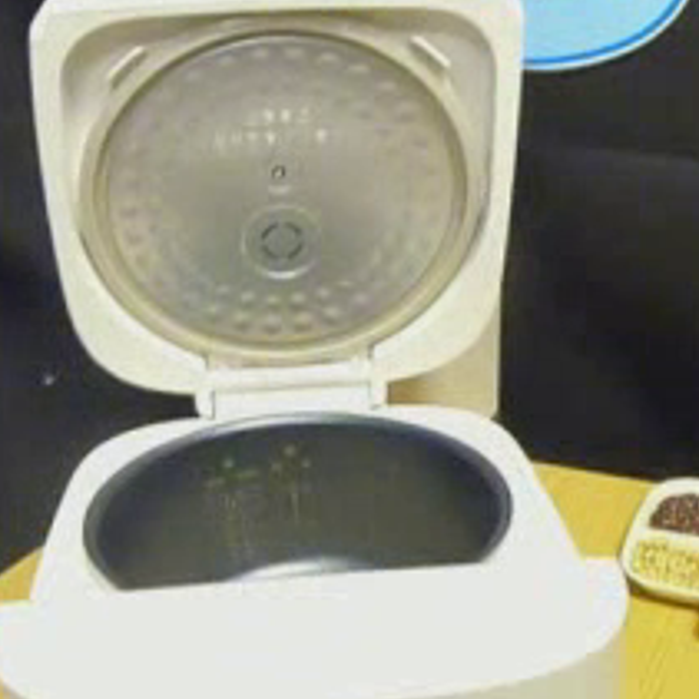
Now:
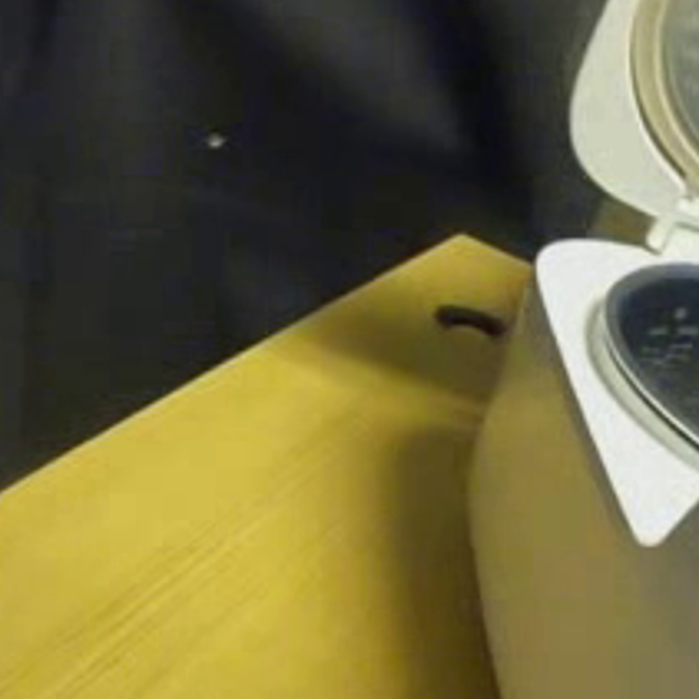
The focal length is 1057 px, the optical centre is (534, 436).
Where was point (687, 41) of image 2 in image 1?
[132, 255]
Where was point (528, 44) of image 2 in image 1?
hidden
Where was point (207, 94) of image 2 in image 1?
[21, 338]
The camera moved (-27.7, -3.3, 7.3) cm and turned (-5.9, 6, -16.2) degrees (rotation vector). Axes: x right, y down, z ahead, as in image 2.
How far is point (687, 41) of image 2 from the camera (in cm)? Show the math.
Match in image 1: (132, 255)
Lens distortion: too large to triangulate
Estimated depth: about 40.9 cm
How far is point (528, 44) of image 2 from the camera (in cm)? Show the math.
Match in image 1: hidden, so can't triangulate
Estimated depth: about 79.0 cm
